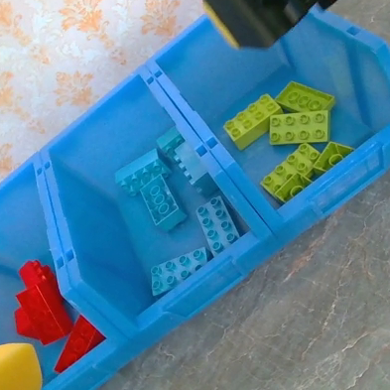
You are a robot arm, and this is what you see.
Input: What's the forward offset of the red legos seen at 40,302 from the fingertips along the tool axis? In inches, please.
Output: About 10 in.
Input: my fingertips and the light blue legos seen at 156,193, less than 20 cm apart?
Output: No.
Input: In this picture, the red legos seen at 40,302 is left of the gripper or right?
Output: Left.
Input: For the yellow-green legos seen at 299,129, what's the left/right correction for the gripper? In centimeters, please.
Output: 7 cm right.
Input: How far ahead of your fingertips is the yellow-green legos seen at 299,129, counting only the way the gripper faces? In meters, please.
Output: About 0.34 m.
